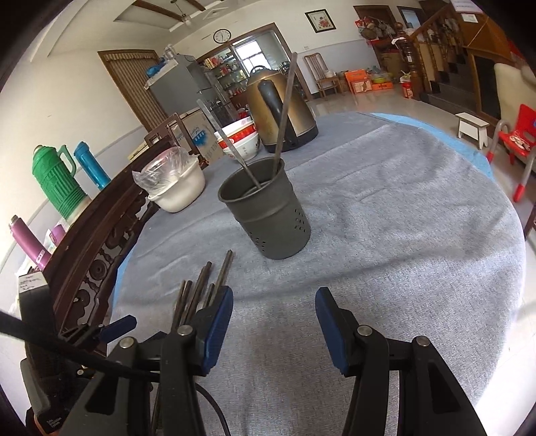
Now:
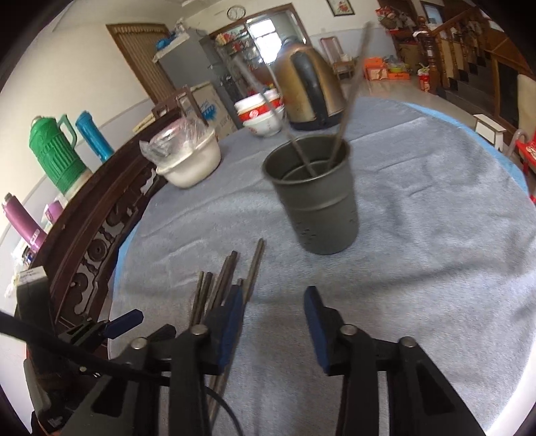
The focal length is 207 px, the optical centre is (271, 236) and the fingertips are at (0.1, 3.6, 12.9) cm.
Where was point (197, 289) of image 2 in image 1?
[179, 295]
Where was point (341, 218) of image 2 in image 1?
[284, 225]
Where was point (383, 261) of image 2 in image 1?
[330, 260]
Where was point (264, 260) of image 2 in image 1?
[233, 268]
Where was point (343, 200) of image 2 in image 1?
[280, 210]
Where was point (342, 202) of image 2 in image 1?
[281, 212]
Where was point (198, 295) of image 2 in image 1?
[180, 300]
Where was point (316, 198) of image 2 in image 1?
[256, 211]
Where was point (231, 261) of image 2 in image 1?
[206, 270]
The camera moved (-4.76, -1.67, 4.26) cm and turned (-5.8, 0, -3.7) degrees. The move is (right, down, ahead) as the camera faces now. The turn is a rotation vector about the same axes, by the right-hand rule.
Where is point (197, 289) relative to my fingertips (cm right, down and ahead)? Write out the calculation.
In image 1: (179, 295)
Lens distortion: too large to triangulate
Depth ≈ 24.5 cm
Right of the camera ≈ -9.4 cm
Down from the camera ≈ 6.7 cm
From the fingertips = (right, down, depth) - fingertips = (-9.4, 6.7, 24.5) - (0.1, 3.6, 12.9) = (-9.5, 3.1, 11.6) cm
Between the fingers? no
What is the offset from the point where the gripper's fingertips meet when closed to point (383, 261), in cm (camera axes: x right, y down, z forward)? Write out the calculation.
In image 1: (330, 260)
Lens distortion: too large to triangulate
Depth ≈ 18.2 cm
Right of the camera ≈ 11.2 cm
Down from the camera ≈ 2.5 cm
From the fingertips = (right, down, depth) - fingertips = (11.2, 2.5, 18.2) - (0.1, 3.6, 12.9) = (11.1, -1.1, 5.3) cm
Between the fingers? no
